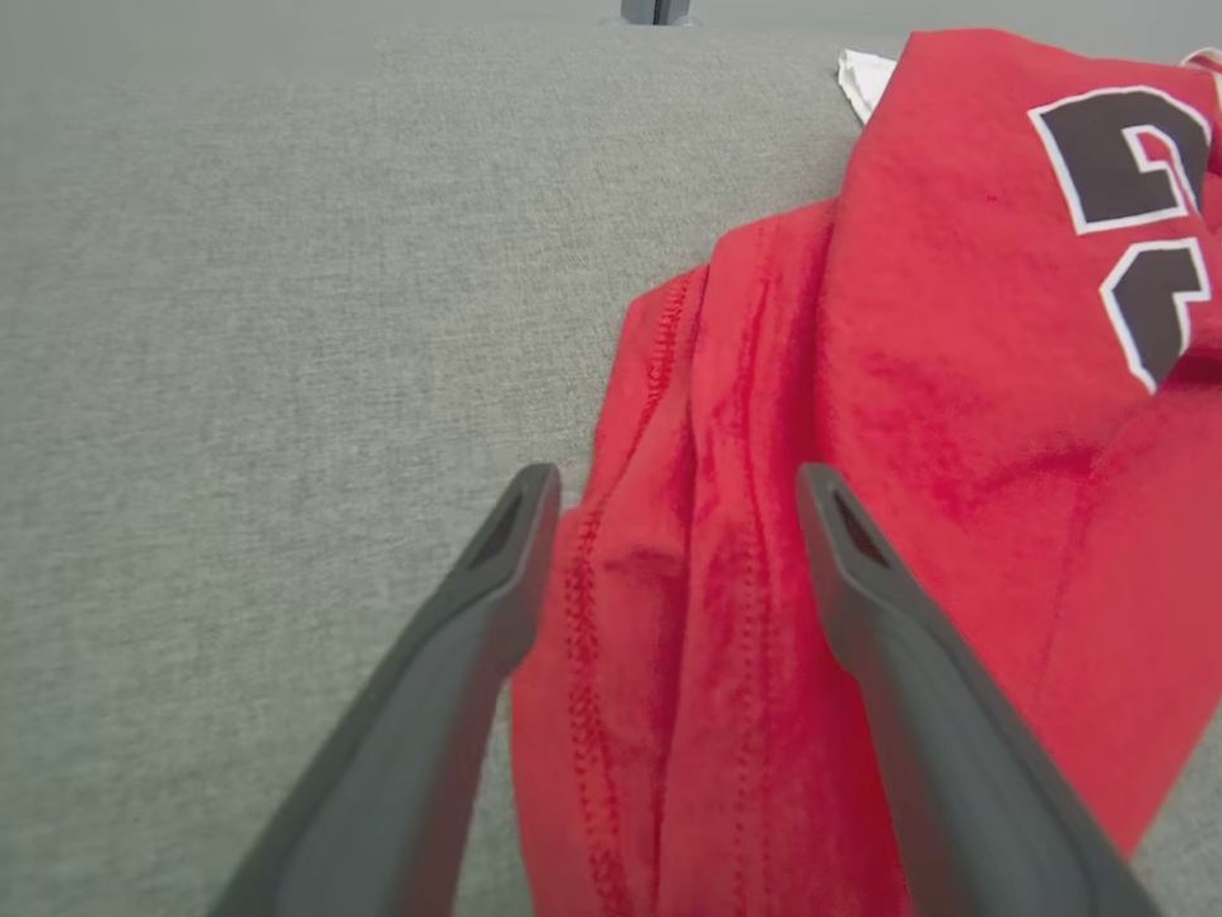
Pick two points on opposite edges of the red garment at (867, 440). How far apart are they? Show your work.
Real size ≈ 16.6 cm
Edges: (657, 289), (1221, 693)
Size in the image = √((1221 − 657)² + (693 − 289)²) = 694 px
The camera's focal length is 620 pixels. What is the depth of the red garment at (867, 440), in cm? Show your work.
Distance = focal length × real size ÷ size in the image = 620 × 16.6 ÷ 694 = 14.8 cm
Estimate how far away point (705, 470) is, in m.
0.132
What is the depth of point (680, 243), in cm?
18.7
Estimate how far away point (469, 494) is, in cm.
13.3
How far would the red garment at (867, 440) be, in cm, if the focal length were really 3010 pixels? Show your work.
Distance = focal length × real size ÷ size in the image = 3010 × 16.6 ÷ 694 = 72.0 cm
